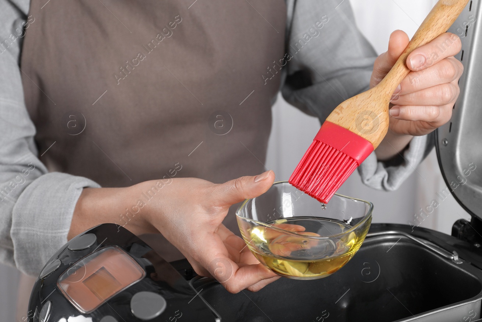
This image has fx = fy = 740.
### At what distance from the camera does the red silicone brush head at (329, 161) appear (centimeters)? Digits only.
50.8

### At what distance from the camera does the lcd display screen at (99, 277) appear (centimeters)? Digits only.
44.2

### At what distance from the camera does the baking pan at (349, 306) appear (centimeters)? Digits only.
59.2

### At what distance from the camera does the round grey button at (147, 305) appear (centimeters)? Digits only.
42.4

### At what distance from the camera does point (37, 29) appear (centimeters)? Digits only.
66.7

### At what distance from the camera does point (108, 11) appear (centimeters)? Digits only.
67.2

